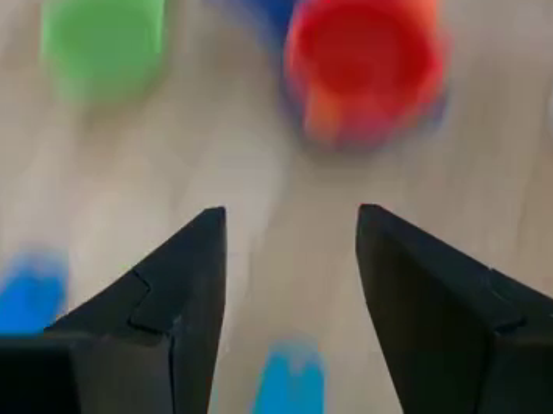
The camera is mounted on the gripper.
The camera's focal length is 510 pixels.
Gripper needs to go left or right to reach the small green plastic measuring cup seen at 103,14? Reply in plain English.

Left for the small green plastic measuring cup seen at 103,14.

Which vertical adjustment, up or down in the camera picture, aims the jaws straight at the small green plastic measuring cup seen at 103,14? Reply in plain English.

Nudge it up.

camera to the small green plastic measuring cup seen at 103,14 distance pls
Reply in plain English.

The camera is 29.8 centimeters from the small green plastic measuring cup seen at 103,14.

